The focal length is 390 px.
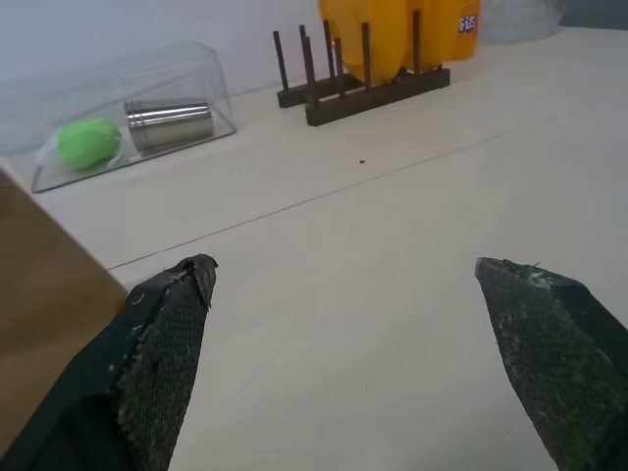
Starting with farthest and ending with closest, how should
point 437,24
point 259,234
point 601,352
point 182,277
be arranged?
point 437,24, point 259,234, point 182,277, point 601,352

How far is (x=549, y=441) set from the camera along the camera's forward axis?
0.238 ft

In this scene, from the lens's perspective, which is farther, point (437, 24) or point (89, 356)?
point (437, 24)

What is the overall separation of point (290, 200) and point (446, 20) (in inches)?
12.49

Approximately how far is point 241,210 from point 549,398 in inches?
10.56

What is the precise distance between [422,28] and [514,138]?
0.21m

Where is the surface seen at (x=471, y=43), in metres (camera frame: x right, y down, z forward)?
(0.240, -0.297, 0.579)

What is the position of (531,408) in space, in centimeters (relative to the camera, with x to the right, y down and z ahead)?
(4.4, 3.5, 7.8)

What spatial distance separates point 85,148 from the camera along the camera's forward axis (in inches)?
17.26

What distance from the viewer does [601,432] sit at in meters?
0.06

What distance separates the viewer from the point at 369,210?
28.4 cm

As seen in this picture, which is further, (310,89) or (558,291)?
(310,89)

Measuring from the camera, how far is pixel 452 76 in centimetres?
52.5

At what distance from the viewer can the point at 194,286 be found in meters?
0.09

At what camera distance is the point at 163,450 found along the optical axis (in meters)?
0.07

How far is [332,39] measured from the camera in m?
0.51

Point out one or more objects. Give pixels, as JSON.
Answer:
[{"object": "bag", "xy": [38, 313]}]

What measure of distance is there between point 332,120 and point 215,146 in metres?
0.14
